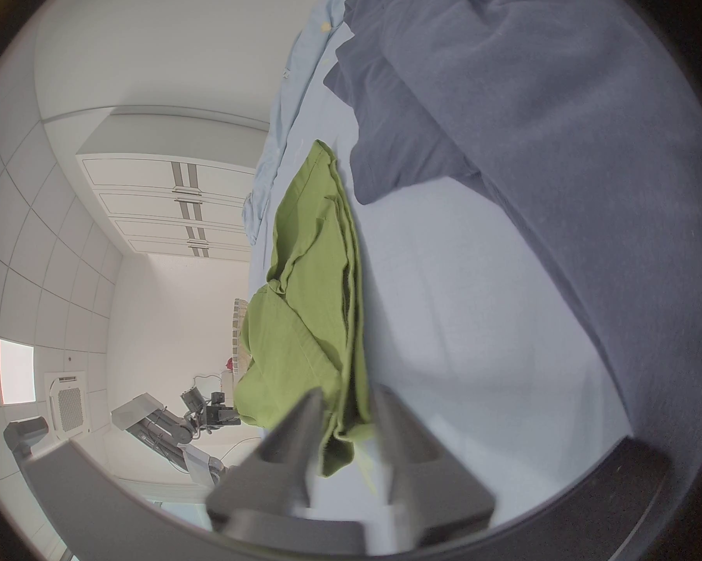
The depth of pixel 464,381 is 6.4 centimeters.
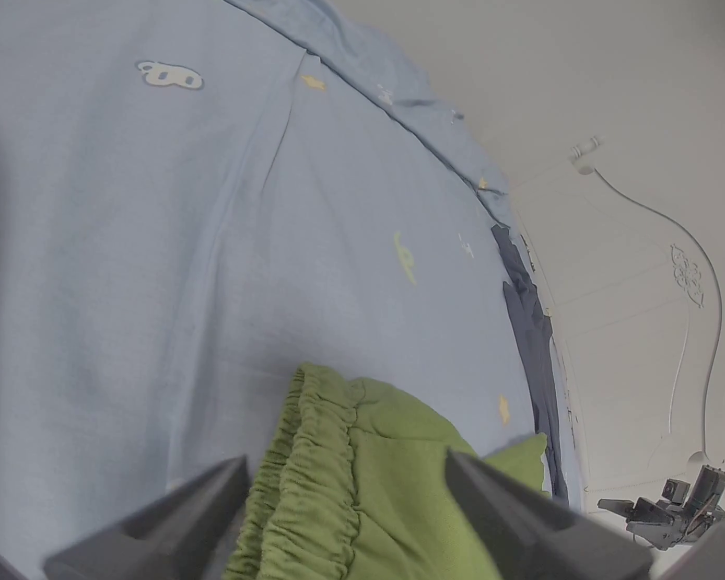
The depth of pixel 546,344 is 64.6 centimeters.
